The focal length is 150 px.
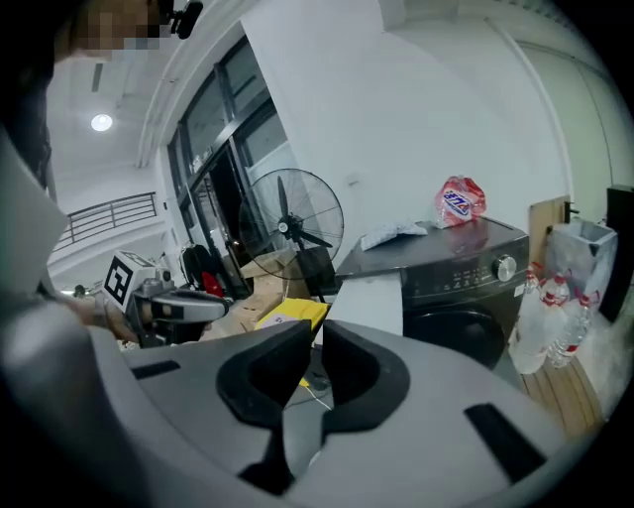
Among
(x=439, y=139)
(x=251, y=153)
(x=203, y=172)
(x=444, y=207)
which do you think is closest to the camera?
(x=444, y=207)

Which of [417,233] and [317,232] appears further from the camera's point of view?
[317,232]

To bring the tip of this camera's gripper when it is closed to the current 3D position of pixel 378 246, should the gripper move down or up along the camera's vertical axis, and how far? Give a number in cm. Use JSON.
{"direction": "up", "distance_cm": 6.5}

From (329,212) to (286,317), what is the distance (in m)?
0.706

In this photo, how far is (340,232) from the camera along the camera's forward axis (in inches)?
37.37

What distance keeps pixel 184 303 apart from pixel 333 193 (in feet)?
2.955

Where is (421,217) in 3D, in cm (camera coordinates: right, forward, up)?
(72.0, 89.4, 21.8)

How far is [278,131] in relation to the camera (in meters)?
1.478

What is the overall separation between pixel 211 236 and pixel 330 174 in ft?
8.920

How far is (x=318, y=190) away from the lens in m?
0.935

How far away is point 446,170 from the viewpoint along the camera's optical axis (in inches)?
28.41

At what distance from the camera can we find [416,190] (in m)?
0.856

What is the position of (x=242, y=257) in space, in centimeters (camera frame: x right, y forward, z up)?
(-126.3, 237.0, -13.6)

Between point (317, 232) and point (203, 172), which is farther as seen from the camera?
point (203, 172)

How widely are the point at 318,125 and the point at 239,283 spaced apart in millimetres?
2839

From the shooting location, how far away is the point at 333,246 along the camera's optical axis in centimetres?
99.4

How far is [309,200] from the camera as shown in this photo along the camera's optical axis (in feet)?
3.218

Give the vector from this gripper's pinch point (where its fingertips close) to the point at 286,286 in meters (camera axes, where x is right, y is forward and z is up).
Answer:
(-0.283, 1.295, -0.302)

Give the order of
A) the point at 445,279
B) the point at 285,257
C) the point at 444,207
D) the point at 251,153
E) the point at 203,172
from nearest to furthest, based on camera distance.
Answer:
1. the point at 445,279
2. the point at 444,207
3. the point at 285,257
4. the point at 251,153
5. the point at 203,172

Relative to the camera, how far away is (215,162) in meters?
1.938

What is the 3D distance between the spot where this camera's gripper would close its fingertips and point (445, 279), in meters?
0.390

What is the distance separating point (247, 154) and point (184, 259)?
7.258 ft

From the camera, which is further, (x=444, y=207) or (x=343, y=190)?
(x=343, y=190)

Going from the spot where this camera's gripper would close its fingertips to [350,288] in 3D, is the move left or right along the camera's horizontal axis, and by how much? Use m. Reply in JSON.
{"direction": "right", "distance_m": 0.108}

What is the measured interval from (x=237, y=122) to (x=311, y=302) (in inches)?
91.54

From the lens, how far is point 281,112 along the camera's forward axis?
1017 millimetres

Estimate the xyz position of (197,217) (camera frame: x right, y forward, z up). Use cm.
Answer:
(-239.5, 250.2, 63.6)
